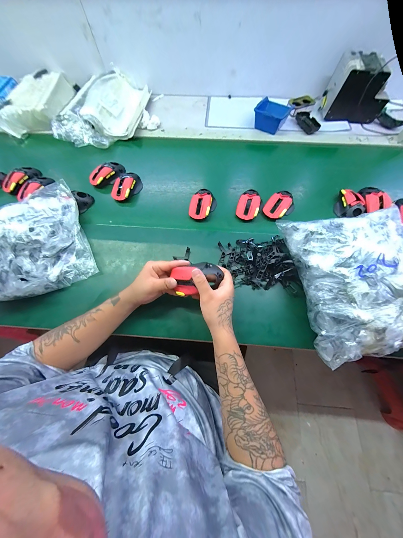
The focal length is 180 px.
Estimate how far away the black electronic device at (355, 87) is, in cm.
63.9
